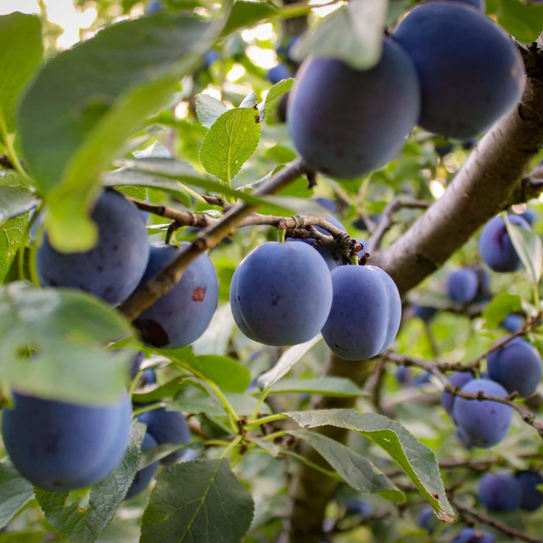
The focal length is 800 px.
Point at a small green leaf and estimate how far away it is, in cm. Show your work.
Pixel: (393, 446)
Endpoints: (294, 412), (452, 510)
Size in the image = √((452 - 294)² + (510 - 412)²) = 186 px
Actual size ≈ 7.9 cm
Distance = focal length × actual size / size in the image = 800 × 7.9 / 186 = 34.0 cm
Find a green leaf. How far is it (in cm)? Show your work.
Pixel: (100, 111)
Endpoints: (50, 239), (165, 13)
Size in the image = √((165 - 50)² + (239 - 13)²) = 254 px
Actual size ≈ 6.3 cm
Distance = focal length × actual size / size in the image = 800 × 6.3 / 254 = 19.8 cm
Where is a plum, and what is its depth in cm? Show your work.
Pixel: (353, 112)
Endpoints: (296, 147), (415, 73)
Size in the image = √((415 - 296)² + (147 - 73)²) = 140 px
Actual size ≈ 3.8 cm
Distance = focal length × actual size / size in the image = 800 × 3.8 / 140 = 21.7 cm
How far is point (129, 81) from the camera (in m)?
0.202
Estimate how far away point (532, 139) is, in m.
0.349
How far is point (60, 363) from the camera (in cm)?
18.4
